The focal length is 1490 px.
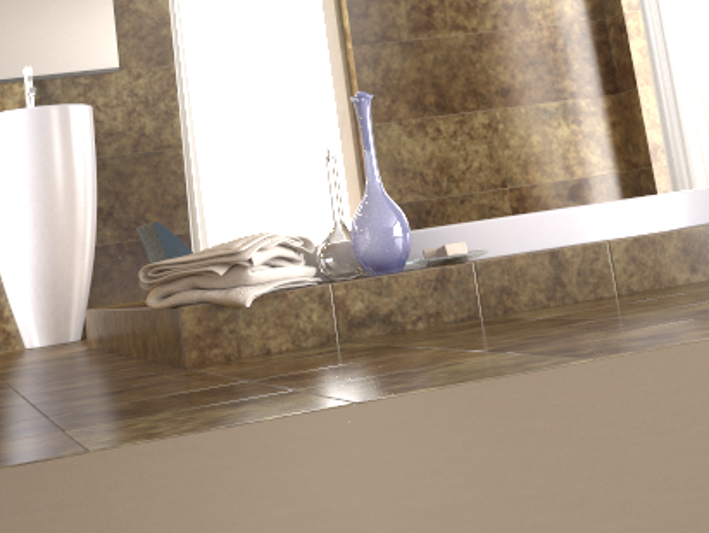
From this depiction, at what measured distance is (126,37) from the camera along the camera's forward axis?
6483 mm

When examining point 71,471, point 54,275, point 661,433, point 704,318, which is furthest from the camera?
point 54,275

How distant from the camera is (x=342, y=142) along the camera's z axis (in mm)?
6833

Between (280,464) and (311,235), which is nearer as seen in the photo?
(280,464)

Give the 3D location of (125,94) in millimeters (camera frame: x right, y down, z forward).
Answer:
(-987, -722, 6476)

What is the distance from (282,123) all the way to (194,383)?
12.8 feet

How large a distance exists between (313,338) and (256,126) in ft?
10.9

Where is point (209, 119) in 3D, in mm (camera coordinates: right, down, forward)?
(-626, -617, 6523)

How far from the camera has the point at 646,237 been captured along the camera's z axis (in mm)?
3590

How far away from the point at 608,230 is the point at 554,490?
2.60 m

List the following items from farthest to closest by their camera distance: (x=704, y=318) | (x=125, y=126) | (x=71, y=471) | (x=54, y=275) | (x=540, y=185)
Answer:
1. (x=540, y=185)
2. (x=125, y=126)
3. (x=54, y=275)
4. (x=704, y=318)
5. (x=71, y=471)

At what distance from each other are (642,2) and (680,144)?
647mm

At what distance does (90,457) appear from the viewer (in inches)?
73.2

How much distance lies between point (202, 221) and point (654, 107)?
2.13 metres

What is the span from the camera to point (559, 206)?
22.9 feet

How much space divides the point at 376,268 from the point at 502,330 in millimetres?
560

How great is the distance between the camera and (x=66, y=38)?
6.41m

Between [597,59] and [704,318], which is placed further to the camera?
[597,59]

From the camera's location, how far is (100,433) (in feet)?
6.95

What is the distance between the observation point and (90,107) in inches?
242

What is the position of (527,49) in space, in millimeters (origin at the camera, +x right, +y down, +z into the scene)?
(806, -985, 6975)

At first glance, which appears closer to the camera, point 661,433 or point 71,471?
point 661,433

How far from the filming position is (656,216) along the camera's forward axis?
3766mm
